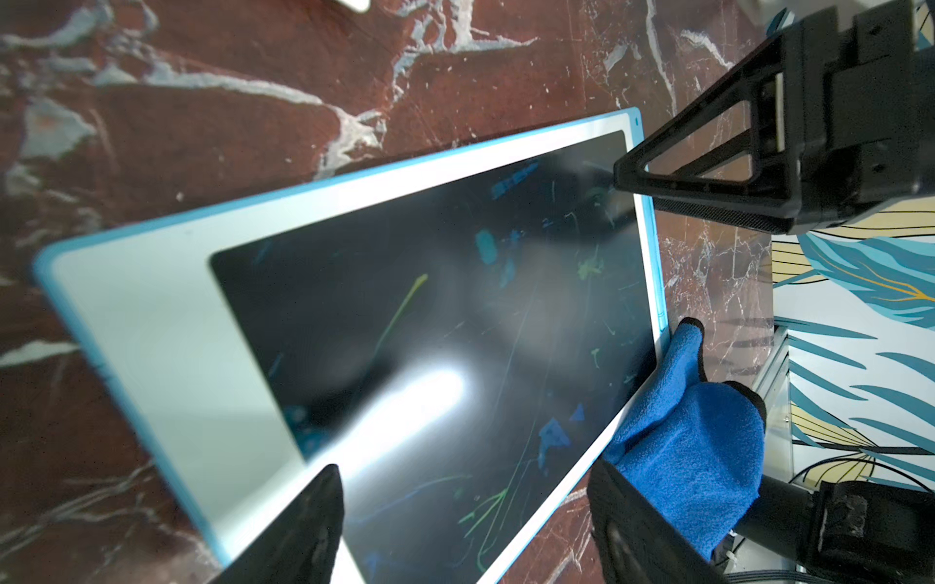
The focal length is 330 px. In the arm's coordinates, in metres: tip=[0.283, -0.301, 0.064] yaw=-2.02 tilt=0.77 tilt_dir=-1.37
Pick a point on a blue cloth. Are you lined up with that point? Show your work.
Blue cloth: pixel (686, 443)
Where the gripper would land if it went straight down: (398, 422)
Offset right in the image ≈ 0.200 m
Offset up in the image ≈ -0.053 m
Image right, in the arm's axes = (cos(yaw), sin(yaw)) = (cos(-2.02), sin(-2.02)) = (-0.434, -0.901)
Image up, in the arm's axes = (-sin(yaw), cos(yaw)) = (0.901, -0.434)
Move = offset right × image right + offset up × image up = 0.200 × (-0.434, -0.901) + (-0.053) × (0.901, -0.434) = (-0.135, -0.157) m
New position = tip + move = (0.283, -0.301) + (-0.135, -0.157) = (0.148, -0.458) m
Distance to move = √((-0.135)² + (-0.157)²) = 0.207 m
Lined up (within 0.02 m)? 0.207 ≥ 0.02, so no
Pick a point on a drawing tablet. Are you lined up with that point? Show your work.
Drawing tablet: pixel (410, 321)
Where the gripper would land if it went straight down: (398, 422)
Offset right in the image ≈ 0.005 m
Offset up in the image ≈ 0.038 m
Image right, in the arm's axes = (cos(yaw), sin(yaw)) = (cos(-2.02), sin(-2.02)) = (-0.434, -0.901)
Image up, in the arm's axes = (-sin(yaw), cos(yaw)) = (0.901, -0.434)
Move = offset right × image right + offset up × image up = 0.005 × (-0.434, -0.901) + 0.038 × (0.901, -0.434) = (0.032, -0.021) m
New position = tip + move = (0.283, -0.301) + (0.032, -0.021) = (0.315, -0.322) m
Distance to move = √(0.032² + (-0.021)²) = 0.038 m
Lined up (within 0.02 m)? 0.038 ≥ 0.02, so no
